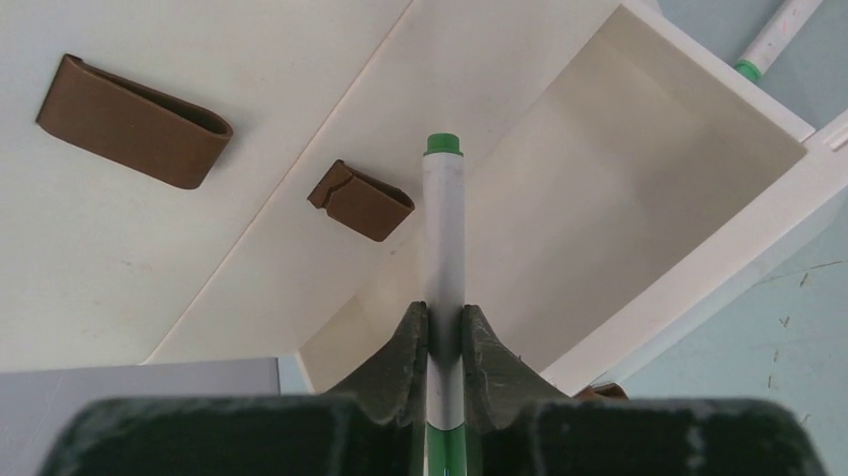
(1) How close are the fingertips to the marker @ (765, 47), distance-wise (cm)?
Solution: 19
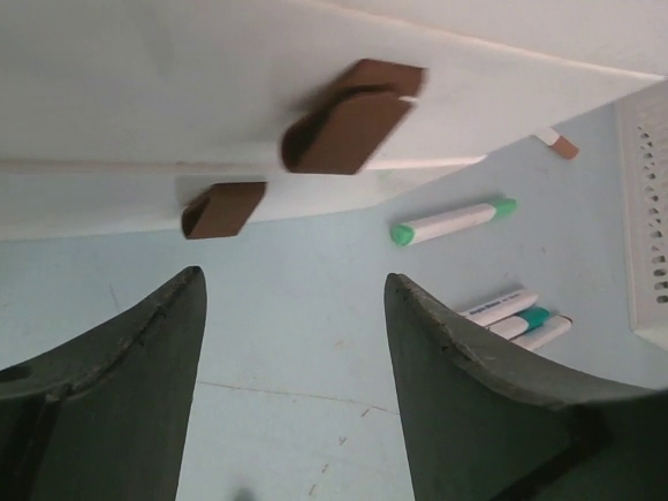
(2) How close are the fingertips to the marker @ (452, 221), distance-wise (cm)?
Solution: 19
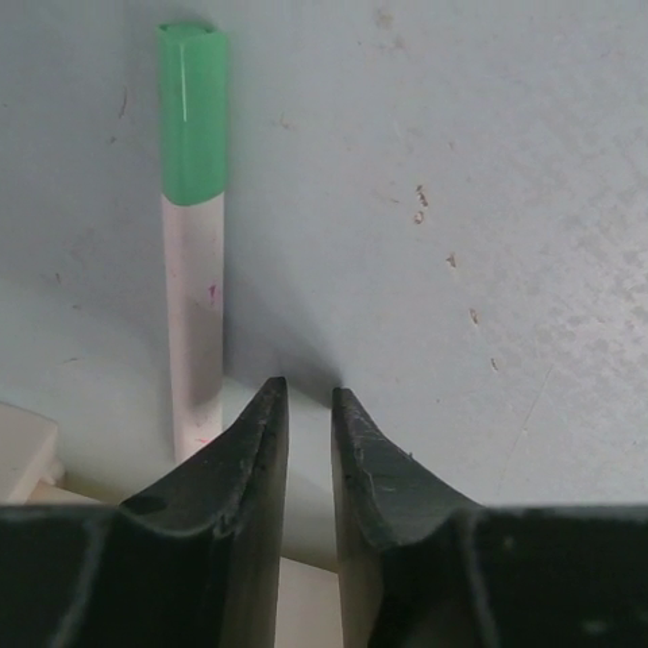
(3) How close are the fingertips to the teal cap @ (192, 43), distance-wise (cm)?
Solution: 9
